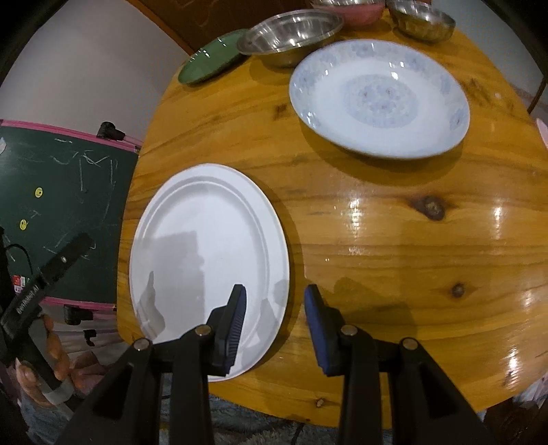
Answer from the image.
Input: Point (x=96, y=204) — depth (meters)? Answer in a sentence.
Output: Relative to the camera, point (x=96, y=204) sits at a depth of 0.440 meters.
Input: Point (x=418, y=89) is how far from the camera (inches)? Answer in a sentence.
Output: Relative to the camera, point (x=418, y=89) sits at a depth of 5.4 inches.
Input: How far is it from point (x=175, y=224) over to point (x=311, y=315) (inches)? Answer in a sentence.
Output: The vector from point (x=175, y=224) to point (x=311, y=315) has a length of 7.8 inches.
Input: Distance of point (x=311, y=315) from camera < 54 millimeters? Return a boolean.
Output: false
